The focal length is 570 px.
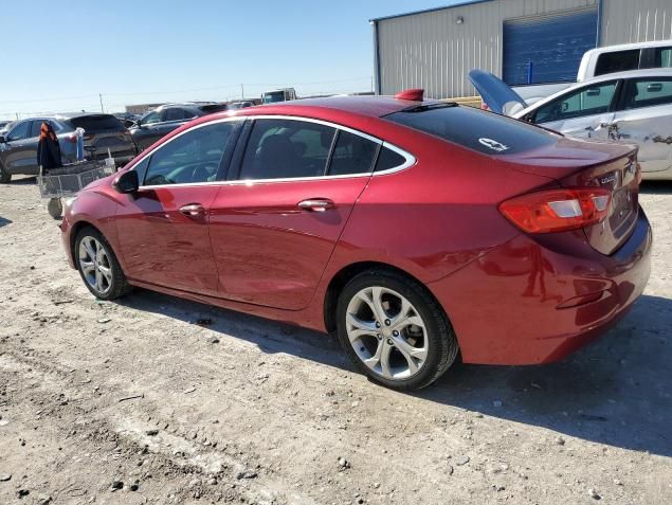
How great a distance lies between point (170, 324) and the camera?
449 centimetres

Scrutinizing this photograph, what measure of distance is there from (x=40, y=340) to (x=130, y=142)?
10600 millimetres

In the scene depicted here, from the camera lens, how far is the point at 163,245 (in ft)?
13.7

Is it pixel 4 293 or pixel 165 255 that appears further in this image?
pixel 4 293

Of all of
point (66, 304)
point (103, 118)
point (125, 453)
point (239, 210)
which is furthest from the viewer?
point (103, 118)

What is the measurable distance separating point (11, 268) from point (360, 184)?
17.2 ft

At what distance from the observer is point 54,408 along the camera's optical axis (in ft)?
11.0

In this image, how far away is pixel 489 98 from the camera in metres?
8.28

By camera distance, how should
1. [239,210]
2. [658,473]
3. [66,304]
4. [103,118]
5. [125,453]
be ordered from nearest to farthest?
[658,473], [125,453], [239,210], [66,304], [103,118]

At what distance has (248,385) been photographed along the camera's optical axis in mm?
3441

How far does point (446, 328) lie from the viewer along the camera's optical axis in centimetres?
289

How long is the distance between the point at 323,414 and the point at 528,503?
1.16m

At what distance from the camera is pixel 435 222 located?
275 cm

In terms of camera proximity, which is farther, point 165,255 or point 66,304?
point 66,304

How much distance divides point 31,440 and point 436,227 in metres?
2.43

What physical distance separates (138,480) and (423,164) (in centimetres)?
205

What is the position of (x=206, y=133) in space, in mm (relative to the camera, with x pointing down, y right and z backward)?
(-838, -912, -4025)

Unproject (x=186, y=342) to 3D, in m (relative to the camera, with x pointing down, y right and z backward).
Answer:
(0.65, -1.08, -4.13)

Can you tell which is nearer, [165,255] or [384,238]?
[384,238]

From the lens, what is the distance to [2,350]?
4.24m

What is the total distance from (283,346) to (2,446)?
171 cm

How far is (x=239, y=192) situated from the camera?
11.9 feet

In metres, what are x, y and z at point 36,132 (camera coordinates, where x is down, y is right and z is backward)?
(-3.03, -7.58, -14.42)
